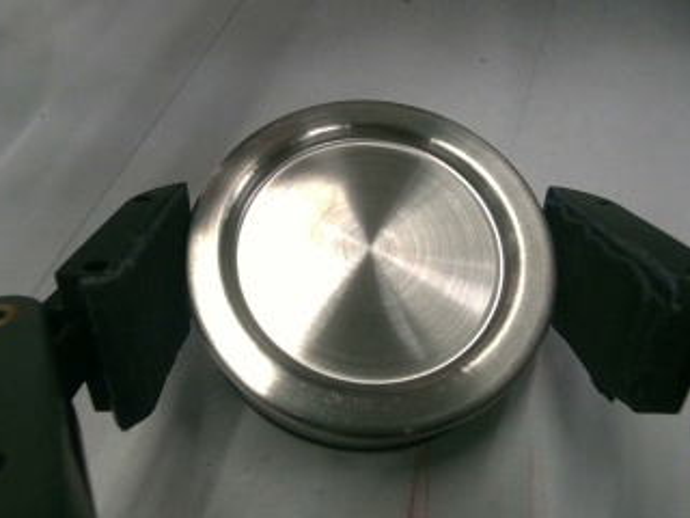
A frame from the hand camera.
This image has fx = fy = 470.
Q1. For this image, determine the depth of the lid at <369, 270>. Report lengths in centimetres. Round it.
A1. 8

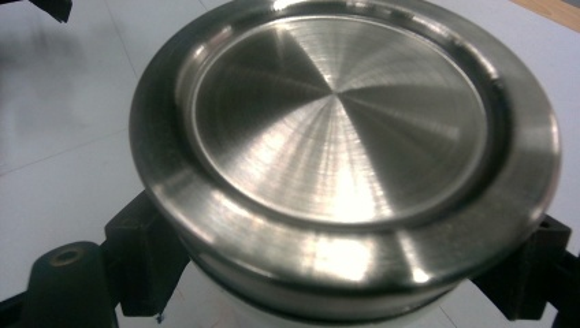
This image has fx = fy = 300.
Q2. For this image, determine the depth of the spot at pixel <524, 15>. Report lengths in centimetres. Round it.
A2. 31

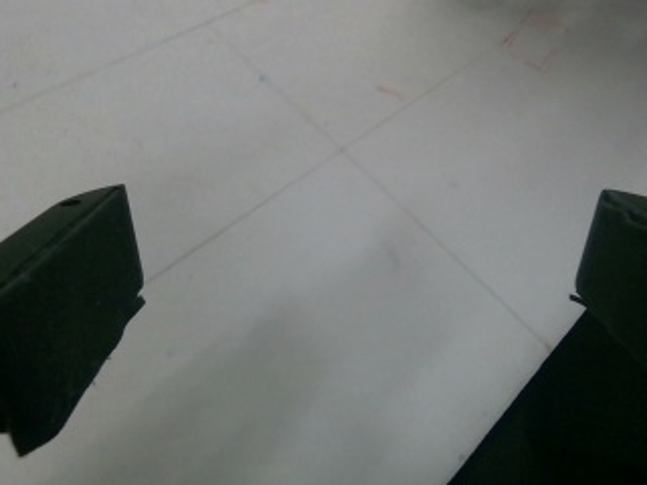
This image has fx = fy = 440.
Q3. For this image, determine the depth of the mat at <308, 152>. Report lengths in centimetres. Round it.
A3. 18

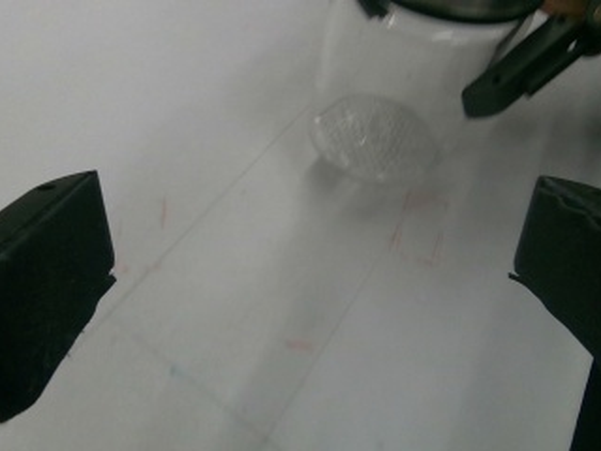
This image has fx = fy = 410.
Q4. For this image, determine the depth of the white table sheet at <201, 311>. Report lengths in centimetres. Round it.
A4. 19

